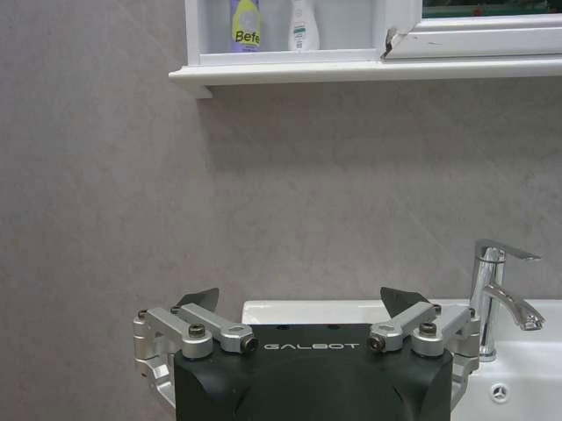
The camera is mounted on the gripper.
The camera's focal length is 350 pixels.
* **the spot at column 444, row 197 depth (centimetres):** 59.3
* **depth reading for the spot at column 68, row 99 (centimetres):** 59.9
* **the spot at column 333, row 262 camera distance (centimetres):** 61.8
* **camera range to the spot at column 82, row 30 (centimetres):** 58.2
* **camera range to the spot at column 5, row 207 (centimetres):** 63.1
* **3D distance between the spot at column 82, row 30 and the spot at column 351, row 285 (centimetres):** 64.1
* **distance from the spot at column 444, row 197 to the spot at column 5, row 207 (centimetres):** 79.1
* **estimated 3D distance, the spot at column 333, row 262 to the spot at column 68, row 99 (centimetres):** 54.6
